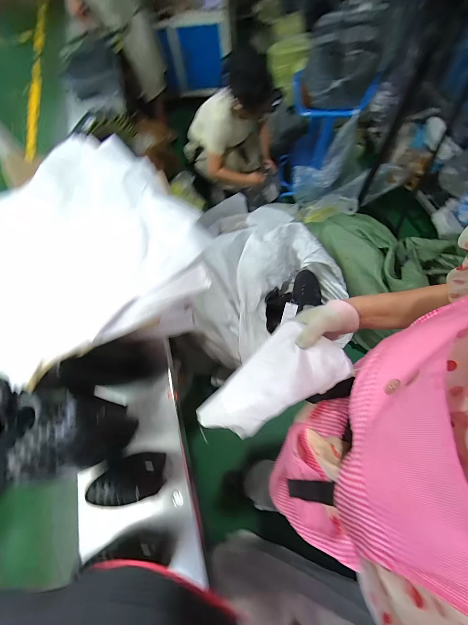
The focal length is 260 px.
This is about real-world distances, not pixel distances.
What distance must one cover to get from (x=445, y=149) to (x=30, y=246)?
173.1 cm

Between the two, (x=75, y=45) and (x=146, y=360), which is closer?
(x=146, y=360)

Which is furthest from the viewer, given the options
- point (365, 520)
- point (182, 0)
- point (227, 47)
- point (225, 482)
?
point (227, 47)

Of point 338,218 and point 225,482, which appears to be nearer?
point 225,482

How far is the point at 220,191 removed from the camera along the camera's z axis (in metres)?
1.615

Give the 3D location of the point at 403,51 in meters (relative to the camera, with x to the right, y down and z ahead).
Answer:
(0.690, -1.064, 1.050)

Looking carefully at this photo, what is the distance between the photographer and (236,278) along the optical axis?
103.2 centimetres

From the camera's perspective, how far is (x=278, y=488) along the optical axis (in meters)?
0.613

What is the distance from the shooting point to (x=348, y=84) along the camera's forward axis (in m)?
1.061

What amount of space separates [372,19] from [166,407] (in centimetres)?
142.2

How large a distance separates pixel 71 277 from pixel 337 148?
1412 millimetres

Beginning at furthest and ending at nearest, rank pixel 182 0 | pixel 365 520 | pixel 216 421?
pixel 182 0 > pixel 216 421 > pixel 365 520

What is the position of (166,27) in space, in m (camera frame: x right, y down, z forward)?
(-0.404, -1.716, 1.549)

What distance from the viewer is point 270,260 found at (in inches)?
42.42

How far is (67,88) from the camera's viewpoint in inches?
49.34

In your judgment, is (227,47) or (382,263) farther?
(227,47)

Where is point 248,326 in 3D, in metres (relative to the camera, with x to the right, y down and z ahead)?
(0.054, 0.052, 0.980)

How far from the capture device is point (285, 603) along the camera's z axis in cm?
72.2

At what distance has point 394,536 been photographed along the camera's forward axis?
0.662 feet

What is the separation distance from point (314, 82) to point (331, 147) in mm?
340

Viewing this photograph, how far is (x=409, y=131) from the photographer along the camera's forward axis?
1296 mm

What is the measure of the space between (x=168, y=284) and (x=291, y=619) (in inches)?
37.10

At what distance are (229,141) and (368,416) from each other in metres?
1.534
